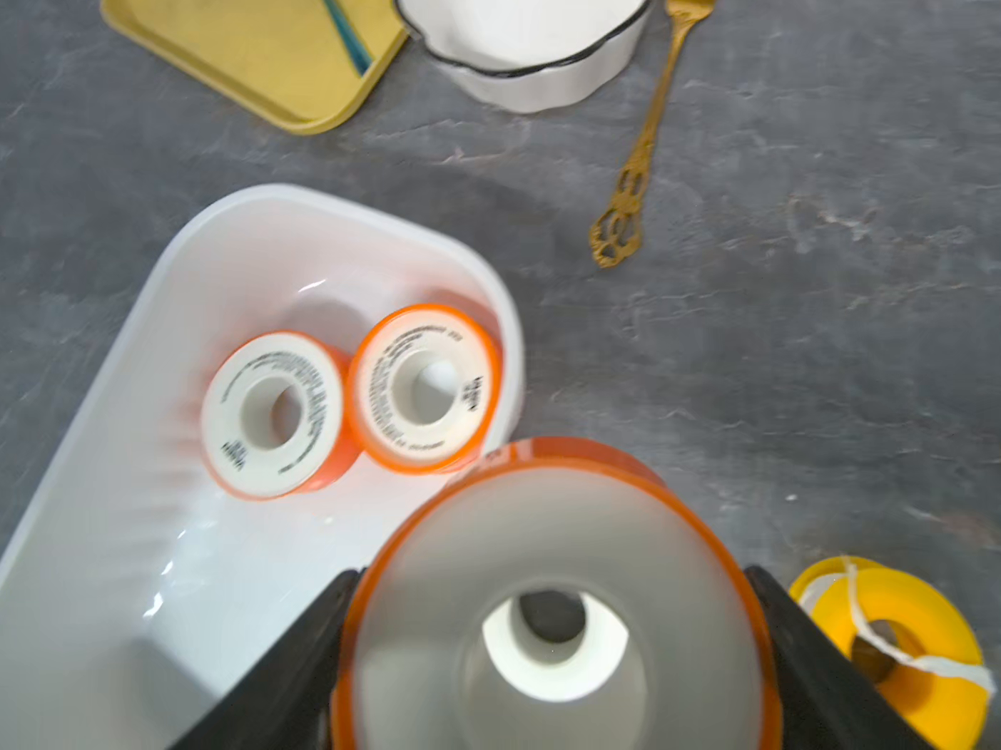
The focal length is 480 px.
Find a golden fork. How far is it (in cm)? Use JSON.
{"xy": [615, 234], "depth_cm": 24.1}
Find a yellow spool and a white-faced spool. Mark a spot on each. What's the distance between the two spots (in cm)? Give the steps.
Yellow spool: at (943, 706), depth ≈ 16.0 cm
White-faced spool: at (282, 445), depth ≈ 21.0 cm
Offset in the image plane ≈ 25.9 cm
Depth offset = 21.0 - 16.0 = 5.0 cm
Straight-line distance = √(offset in the image plane² + depth offset²) = √(25.9² + 5.0²) = 26.4 cm
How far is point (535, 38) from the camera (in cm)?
26.6
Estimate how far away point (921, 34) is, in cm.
24.3
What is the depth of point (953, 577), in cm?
18.9
